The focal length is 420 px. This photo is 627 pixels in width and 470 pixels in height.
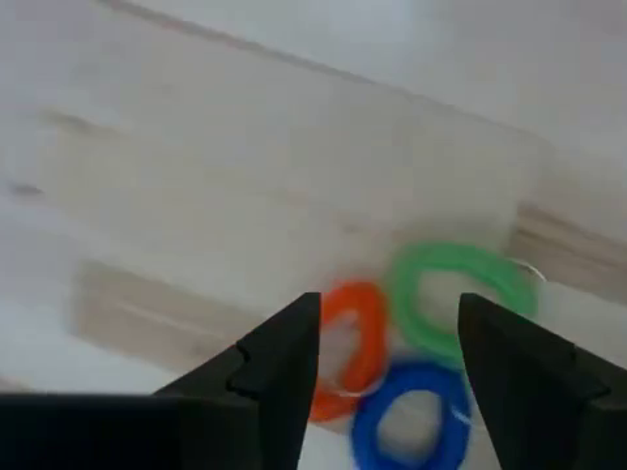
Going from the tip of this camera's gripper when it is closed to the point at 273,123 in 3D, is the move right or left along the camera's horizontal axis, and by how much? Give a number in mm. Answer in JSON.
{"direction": "left", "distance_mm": 34}

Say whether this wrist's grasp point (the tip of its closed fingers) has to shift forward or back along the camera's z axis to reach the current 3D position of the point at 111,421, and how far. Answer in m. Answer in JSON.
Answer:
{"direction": "back", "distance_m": 0.071}

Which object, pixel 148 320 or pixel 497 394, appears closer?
pixel 497 394

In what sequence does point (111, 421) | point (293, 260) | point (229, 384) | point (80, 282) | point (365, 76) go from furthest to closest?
point (80, 282) → point (293, 260) → point (365, 76) → point (229, 384) → point (111, 421)

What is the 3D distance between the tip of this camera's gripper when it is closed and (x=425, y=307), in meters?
0.05

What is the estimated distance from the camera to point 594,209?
135mm

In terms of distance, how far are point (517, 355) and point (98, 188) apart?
0.16 meters

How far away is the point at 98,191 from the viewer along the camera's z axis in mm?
172

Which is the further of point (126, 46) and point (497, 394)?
point (126, 46)

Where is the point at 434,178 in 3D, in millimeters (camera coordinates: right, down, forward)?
(42, -20, 144)

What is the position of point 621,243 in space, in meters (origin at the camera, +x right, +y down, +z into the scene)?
(0.105, 0.003, 0.136)

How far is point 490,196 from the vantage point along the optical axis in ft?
0.46

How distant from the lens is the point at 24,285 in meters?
0.19

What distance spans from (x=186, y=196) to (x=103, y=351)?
82mm

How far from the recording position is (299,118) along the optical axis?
14.9 centimetres

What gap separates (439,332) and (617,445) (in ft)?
0.36

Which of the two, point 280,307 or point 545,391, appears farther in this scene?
point 280,307

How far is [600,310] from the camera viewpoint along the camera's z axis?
0.468 ft

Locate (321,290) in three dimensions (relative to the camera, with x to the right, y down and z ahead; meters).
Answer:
(0.004, 0.021, 0.163)

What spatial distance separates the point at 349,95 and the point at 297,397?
10.2 centimetres

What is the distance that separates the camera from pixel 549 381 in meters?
0.06

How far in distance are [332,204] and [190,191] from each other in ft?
0.18

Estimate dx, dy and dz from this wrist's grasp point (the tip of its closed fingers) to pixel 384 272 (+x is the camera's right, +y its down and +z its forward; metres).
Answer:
(0.006, -0.005, 0.048)

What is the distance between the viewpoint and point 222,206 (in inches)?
6.41

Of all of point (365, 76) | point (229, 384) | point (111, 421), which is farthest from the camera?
point (365, 76)

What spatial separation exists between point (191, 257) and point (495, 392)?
0.12 metres

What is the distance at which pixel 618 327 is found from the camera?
14.3cm
